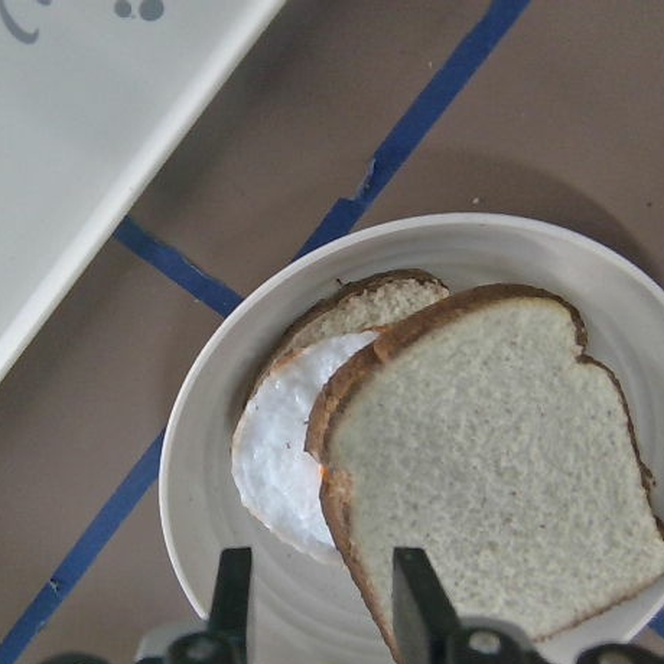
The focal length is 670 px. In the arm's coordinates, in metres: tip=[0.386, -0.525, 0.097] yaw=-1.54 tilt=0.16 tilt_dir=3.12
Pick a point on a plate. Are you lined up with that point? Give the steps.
Plate: pixel (316, 635)
Going straight down, the gripper lands at: (310, 466)
Error right in the image ≈ 0.003 m
Error up in the image ≈ -0.083 m
Image right, in the arm's axes = (cos(yaw), sin(yaw)) = (cos(-1.54), sin(-1.54)) = (0.031, -1.000)
Image up, in the arm's axes = (-sin(yaw), cos(yaw)) = (1.000, 0.031)
Move = error right · image right + error up · image up = 0.003 · (0.031, -1.000) + (-0.083) · (1.000, 0.031) = (-0.083, -0.006) m
New position = tip + move = (0.386, -0.525) + (-0.083, -0.006) = (0.303, -0.531) m
Length of the move = √((-0.083)² + (-0.006)²) = 0.083 m
Lined up (within 0.02 m)? 0.083 ≥ 0.02, so no
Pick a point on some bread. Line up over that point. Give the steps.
Bread: pixel (469, 436)
Going straight down, the gripper lands at: (310, 466)
Error right in the image ≈ 0.050 m
Error up in the image ≈ 0.015 m
Image right, in the arm's axes = (cos(yaw), sin(yaw)) = (cos(-1.54), sin(-1.54)) = (0.031, -1.000)
Image up, in the arm's axes = (-sin(yaw), cos(yaw)) = (1.000, 0.031)
Move = error right · image right + error up · image up = 0.050 · (0.031, -1.000) + 0.015 · (1.000, 0.031) = (0.017, -0.050) m
New position = tip + move = (0.386, -0.525) + (0.017, -0.050) = (0.403, -0.575) m
Length of the move = √(0.017² + (-0.050)²) = 0.053 m
Lined up before the move (within 0.02 m)? 0.053 ≥ 0.02, so no
